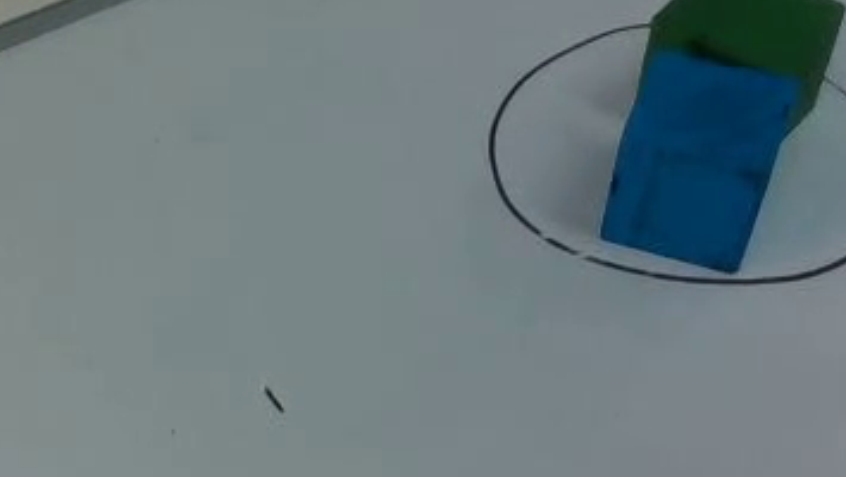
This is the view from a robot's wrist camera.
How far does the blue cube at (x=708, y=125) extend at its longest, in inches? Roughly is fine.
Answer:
3 in
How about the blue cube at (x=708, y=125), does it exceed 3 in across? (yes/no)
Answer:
no
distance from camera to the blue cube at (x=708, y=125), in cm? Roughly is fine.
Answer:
48 cm
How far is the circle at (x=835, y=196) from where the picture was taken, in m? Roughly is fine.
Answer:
0.53 m
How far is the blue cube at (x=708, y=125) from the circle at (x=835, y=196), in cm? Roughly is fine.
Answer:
8 cm
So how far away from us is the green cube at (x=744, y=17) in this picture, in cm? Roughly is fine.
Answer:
52 cm
